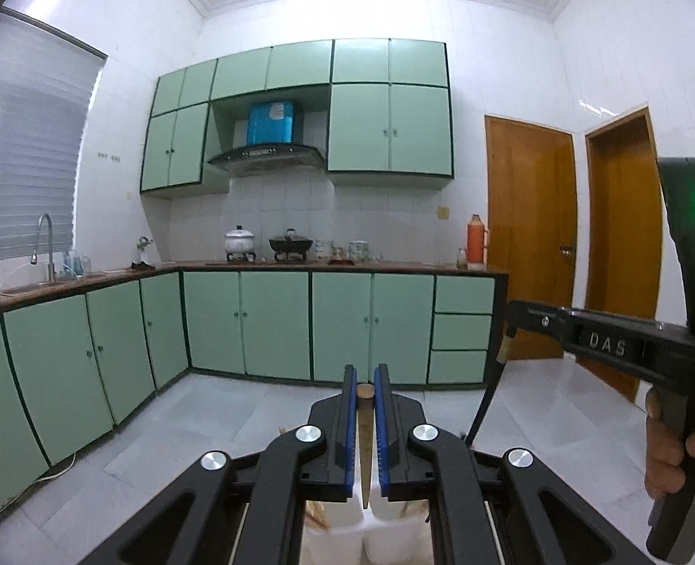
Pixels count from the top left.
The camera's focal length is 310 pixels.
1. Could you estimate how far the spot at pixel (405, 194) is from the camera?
That's 2.19 metres.
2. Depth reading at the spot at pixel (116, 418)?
Roughly 1.13 metres from the viewpoint.
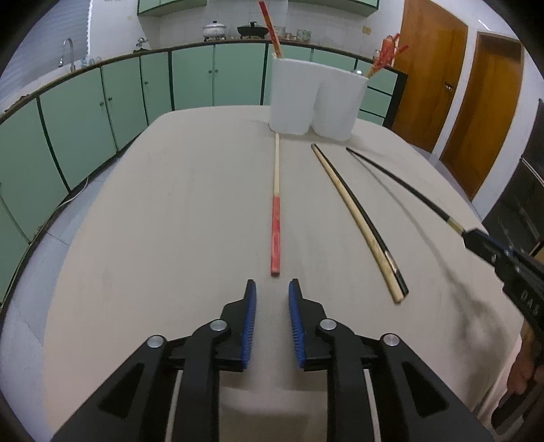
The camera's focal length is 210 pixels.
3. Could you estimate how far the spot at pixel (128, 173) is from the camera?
That's 0.21 metres.
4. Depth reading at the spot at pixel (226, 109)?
Roughly 0.37 metres from the viewpoint.
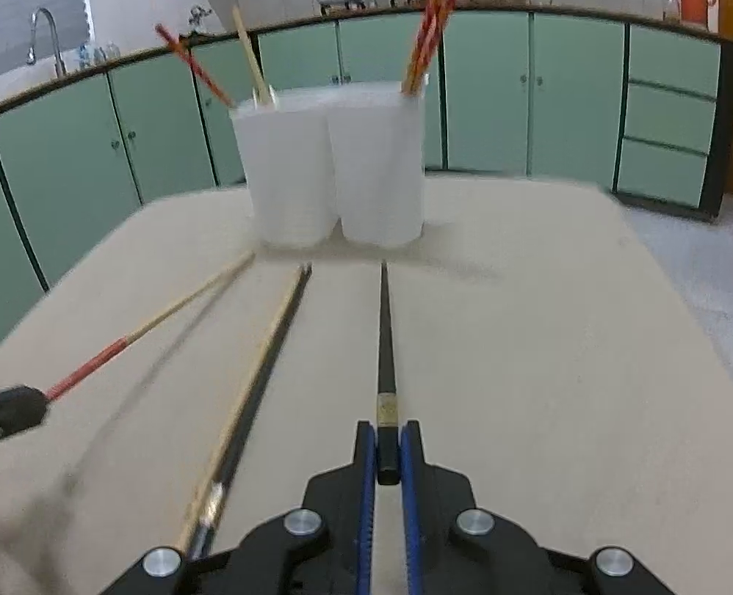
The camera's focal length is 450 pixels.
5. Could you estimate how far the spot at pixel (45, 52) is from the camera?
That's 1.36 metres.
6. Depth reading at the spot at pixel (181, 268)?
Roughly 0.37 metres from the viewpoint.
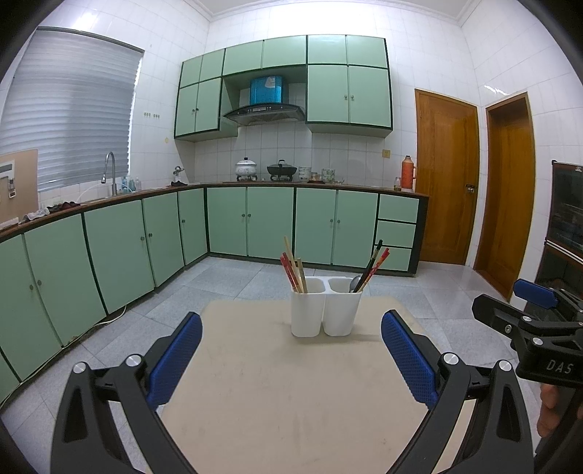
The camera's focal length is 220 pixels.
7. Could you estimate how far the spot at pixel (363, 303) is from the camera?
That's 0.61 metres.
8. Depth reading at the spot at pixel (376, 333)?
Roughly 0.48 metres from the viewpoint.
